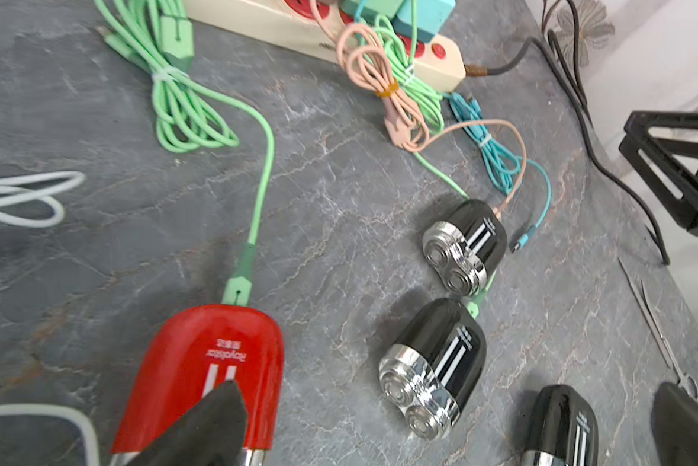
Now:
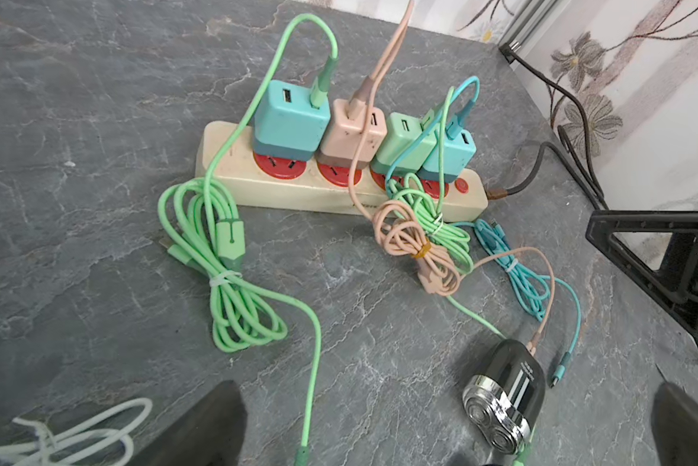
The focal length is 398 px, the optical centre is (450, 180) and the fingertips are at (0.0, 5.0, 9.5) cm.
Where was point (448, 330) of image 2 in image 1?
[414, 185]
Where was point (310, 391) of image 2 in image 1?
[259, 197]
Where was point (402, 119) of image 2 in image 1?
out of view
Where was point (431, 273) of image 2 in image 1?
[398, 119]
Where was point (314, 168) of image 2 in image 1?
out of view
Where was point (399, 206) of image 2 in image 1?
[364, 29]
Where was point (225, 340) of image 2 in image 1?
[170, 138]
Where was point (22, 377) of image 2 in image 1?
out of view
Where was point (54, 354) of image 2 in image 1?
out of view
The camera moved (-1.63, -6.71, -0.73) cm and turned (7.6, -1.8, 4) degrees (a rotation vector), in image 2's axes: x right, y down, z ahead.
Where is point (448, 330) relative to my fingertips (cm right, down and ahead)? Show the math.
In image 1: (414, 185)
Lens distortion: small, but non-square pixels can throw off triangulation
Estimated depth: about 32.8 cm
Right of the camera: about -0.2 cm
Down from the camera: about 11.6 cm
Offset = (right, down, depth) - fingertips = (-0.2, 11.6, 32.8) - (0.0, 5.0, 9.5) = (-0.2, 6.6, 23.3) cm
If I closed now, would that point be between the fingertips? no
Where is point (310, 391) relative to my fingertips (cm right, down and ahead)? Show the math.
In image 1: (259, 197)
Lens distortion: small, but non-square pixels can throw off triangulation
Estimated depth: about 22.4 cm
Right of the camera: about -7.9 cm
Down from the camera: about 11.1 cm
Offset = (right, down, depth) - fingertips = (-7.9, 11.1, 22.4) - (0.0, 5.0, 9.5) = (-7.9, 6.1, 12.9) cm
If I closed now, would that point be between the fingertips? no
